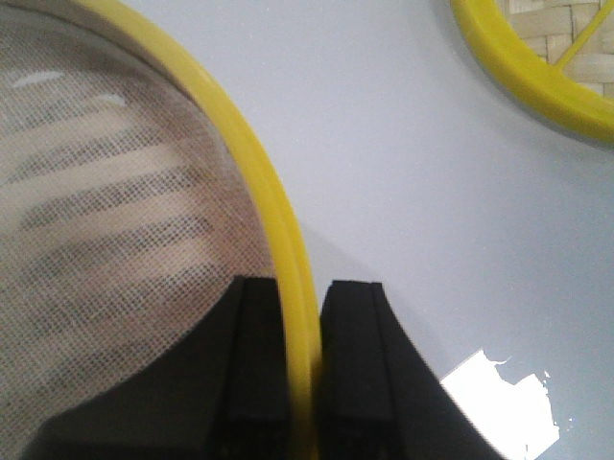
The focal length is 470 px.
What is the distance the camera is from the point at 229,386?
0.076 metres

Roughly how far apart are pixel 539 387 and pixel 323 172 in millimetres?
151

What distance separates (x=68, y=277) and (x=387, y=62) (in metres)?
0.205

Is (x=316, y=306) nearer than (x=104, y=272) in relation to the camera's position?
Yes

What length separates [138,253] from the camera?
0.481 feet

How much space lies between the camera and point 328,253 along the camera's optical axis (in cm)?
24.3

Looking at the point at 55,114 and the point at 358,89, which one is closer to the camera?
the point at 55,114

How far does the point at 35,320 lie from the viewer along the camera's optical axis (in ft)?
0.470

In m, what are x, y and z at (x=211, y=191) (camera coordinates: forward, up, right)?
(0.150, 0.006, -0.031)

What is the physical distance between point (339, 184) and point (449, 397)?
182mm

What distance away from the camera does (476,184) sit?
10.10 inches

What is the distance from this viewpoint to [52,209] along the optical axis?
15.1 centimetres

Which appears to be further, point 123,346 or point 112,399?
point 123,346

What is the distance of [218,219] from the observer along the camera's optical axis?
0.486ft

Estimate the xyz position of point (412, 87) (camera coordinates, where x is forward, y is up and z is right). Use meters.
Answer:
(0.271, 0.069, 0.060)

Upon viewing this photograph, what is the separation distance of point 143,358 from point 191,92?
80mm

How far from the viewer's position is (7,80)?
157mm
